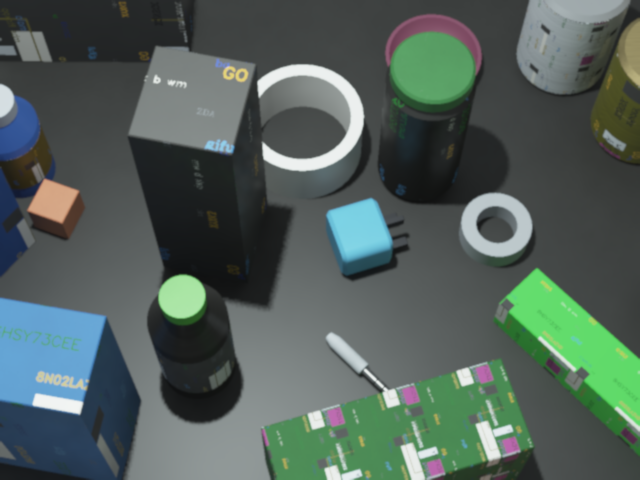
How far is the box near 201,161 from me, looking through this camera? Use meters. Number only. 0.785
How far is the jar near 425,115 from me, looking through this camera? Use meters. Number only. 0.864
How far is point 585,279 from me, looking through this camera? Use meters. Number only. 0.957
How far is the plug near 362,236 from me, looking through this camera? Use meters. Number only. 0.931
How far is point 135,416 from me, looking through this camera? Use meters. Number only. 0.902
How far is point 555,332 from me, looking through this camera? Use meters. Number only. 0.899
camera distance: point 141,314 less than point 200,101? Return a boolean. false
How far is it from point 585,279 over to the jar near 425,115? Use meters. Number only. 0.199
